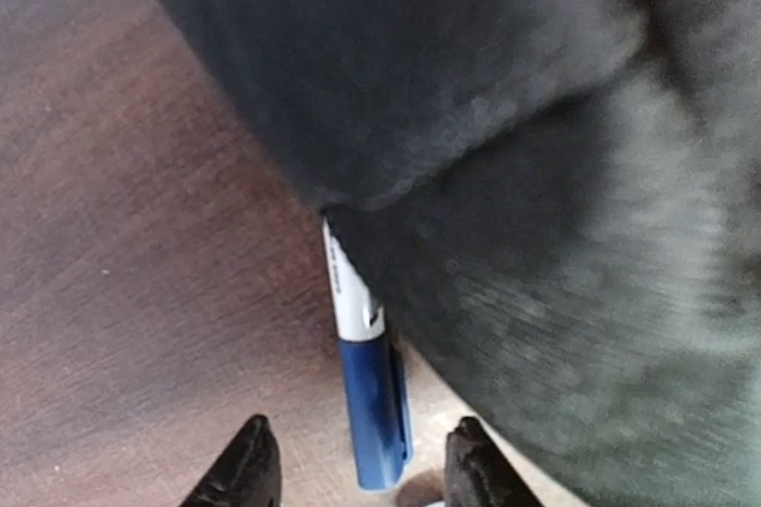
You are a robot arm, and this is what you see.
Q1. Move the jaws to point at the blue pen located at column 367, row 381: how far each way (cm)?
A1. The offset is 0.1 cm right and 0.4 cm up.

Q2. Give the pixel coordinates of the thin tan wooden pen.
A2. No thin tan wooden pen in view, so I can't say.

